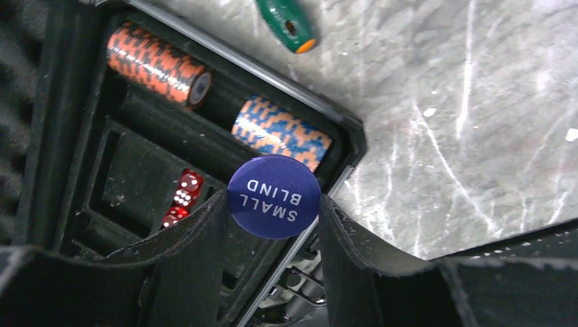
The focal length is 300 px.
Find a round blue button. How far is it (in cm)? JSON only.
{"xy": [273, 191], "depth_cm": 14.1}
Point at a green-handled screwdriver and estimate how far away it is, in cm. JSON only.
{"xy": [290, 15], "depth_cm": 20.4}
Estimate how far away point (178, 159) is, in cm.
25.7
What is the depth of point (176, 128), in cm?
26.6
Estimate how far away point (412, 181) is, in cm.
25.5
